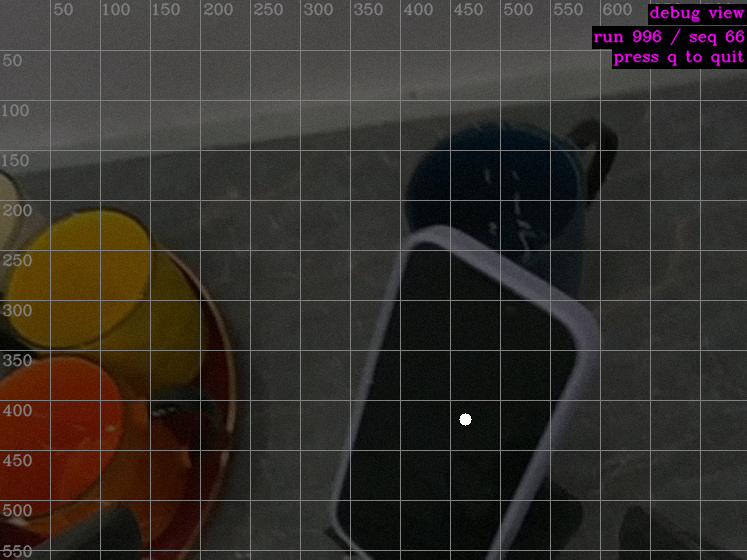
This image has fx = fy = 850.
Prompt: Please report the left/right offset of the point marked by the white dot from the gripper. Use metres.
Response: 0.030 m to the right

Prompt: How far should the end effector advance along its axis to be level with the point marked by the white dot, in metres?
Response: roughly 0.109 m

